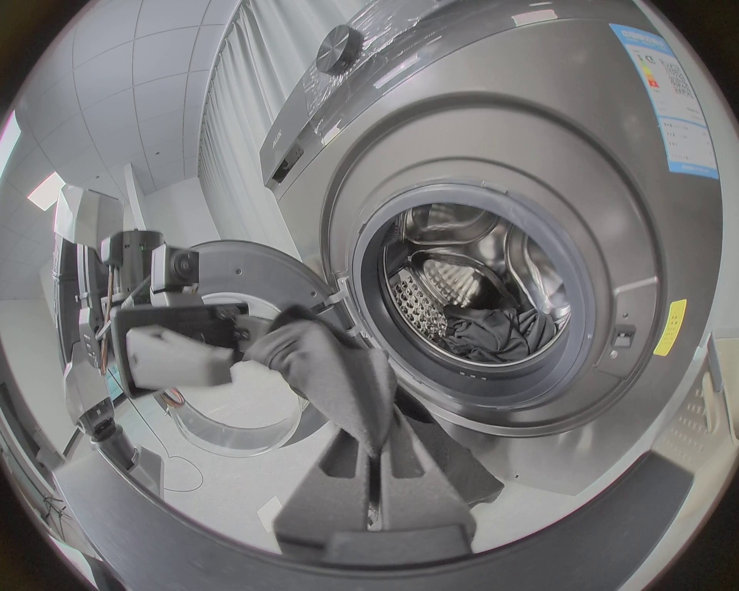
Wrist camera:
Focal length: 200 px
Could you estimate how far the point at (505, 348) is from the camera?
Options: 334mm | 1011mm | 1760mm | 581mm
334mm
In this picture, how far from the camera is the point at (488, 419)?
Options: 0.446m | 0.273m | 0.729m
0.273m
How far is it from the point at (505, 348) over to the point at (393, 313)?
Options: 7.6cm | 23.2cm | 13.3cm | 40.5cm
23.2cm
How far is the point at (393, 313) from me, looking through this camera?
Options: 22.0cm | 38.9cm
38.9cm
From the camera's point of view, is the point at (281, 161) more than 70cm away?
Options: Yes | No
No
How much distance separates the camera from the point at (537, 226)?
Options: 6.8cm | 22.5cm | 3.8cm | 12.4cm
12.4cm
